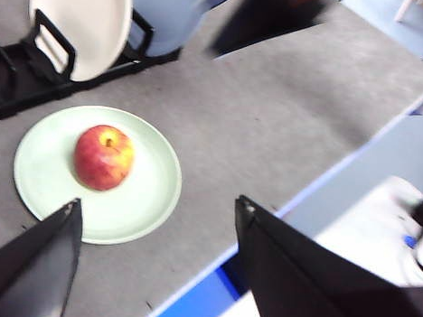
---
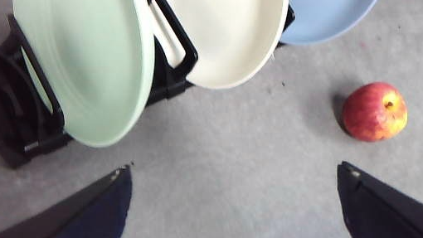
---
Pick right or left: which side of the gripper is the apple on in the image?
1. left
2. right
2
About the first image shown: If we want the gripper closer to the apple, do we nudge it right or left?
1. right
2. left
2
